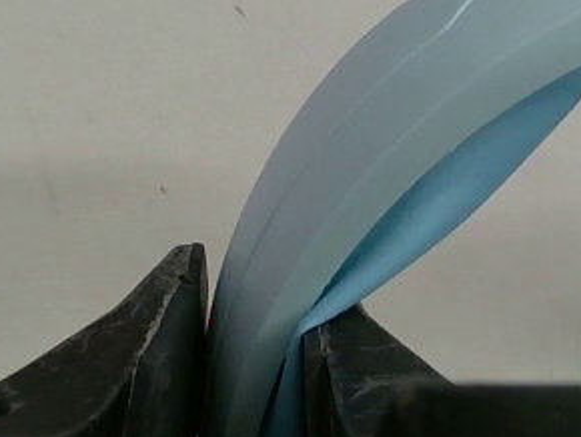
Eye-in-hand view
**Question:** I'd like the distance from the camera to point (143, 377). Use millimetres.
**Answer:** 90 millimetres

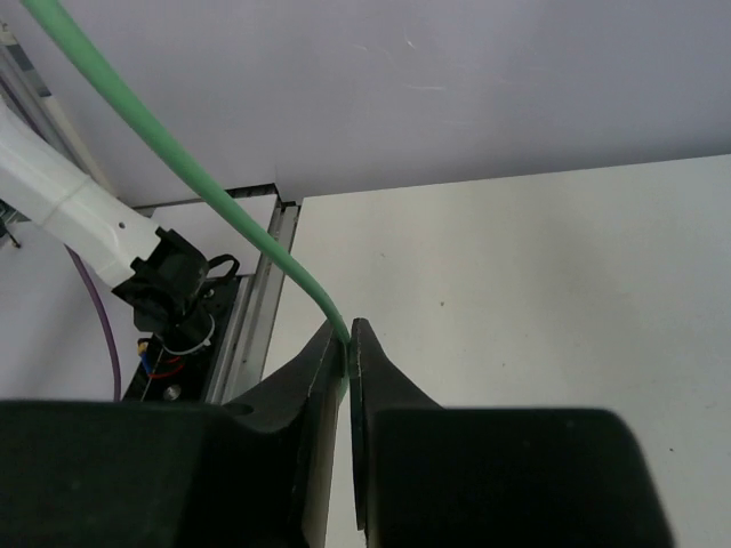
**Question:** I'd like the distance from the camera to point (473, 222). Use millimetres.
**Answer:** 629 millimetres

